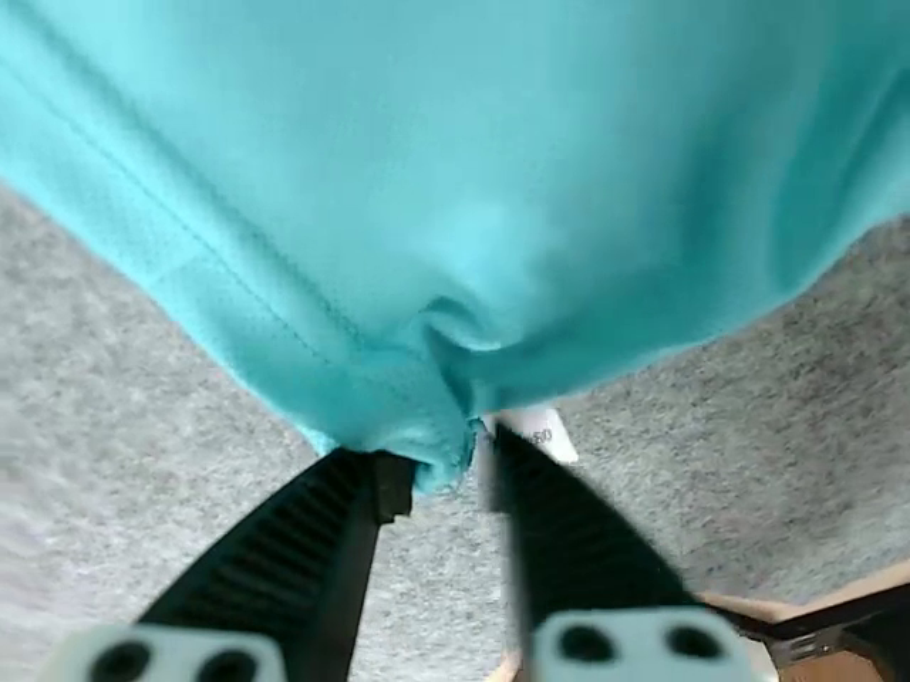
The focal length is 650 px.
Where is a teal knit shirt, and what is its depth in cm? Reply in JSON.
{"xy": [469, 169], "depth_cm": 10.5}
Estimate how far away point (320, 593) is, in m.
0.09
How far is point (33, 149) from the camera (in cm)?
9.4
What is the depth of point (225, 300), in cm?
11.3
